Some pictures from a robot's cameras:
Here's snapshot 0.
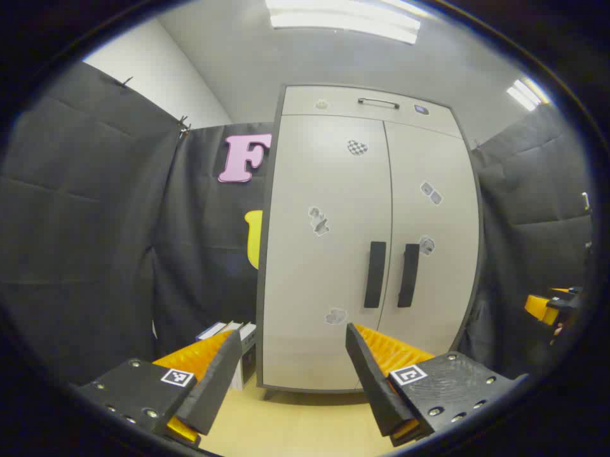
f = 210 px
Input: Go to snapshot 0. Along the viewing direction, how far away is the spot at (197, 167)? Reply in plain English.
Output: The spot at (197, 167) lies at roughly 998 millimeters from the camera.
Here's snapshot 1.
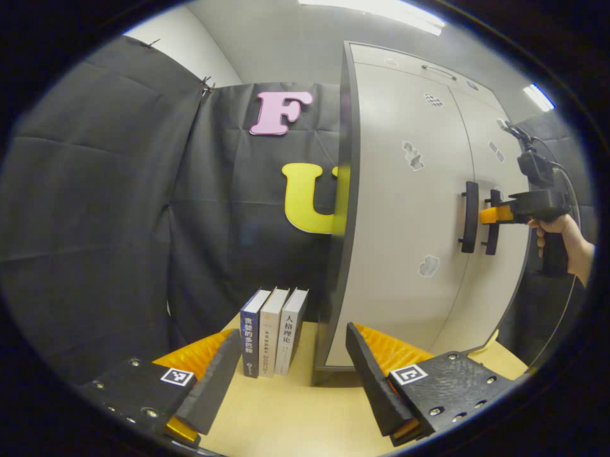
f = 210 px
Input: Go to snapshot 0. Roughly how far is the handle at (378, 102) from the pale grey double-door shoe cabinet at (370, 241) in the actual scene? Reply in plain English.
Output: Measured point to point, the handle at (378, 102) and the pale grey double-door shoe cabinet at (370, 241) are 452 millimeters apart.
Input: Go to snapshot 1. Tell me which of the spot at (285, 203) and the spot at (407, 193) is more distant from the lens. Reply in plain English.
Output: Of the spot at (285, 203) and the spot at (407, 193), the more distant from the viewpoint is the spot at (285, 203).
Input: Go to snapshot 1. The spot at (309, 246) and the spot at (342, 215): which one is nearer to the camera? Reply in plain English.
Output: Of the spot at (309, 246) and the spot at (342, 215), nearest the camera position is the spot at (342, 215).
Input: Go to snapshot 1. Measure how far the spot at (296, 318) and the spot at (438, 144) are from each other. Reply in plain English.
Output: A straight line from the spot at (296, 318) to the spot at (438, 144) would be 541 millimeters long.
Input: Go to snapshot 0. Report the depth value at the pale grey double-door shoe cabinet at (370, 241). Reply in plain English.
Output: Relative to the camera, the pale grey double-door shoe cabinet at (370, 241) sits at a depth of 412 millimeters.
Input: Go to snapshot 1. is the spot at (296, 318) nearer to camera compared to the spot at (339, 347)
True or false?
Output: false
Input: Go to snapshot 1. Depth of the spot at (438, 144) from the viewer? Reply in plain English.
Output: The distance from the camera to the spot at (438, 144) is 323 millimeters.
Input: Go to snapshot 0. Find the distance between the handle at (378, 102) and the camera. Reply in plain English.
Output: The handle at (378, 102) appears at a camera distance of 453 millimeters.
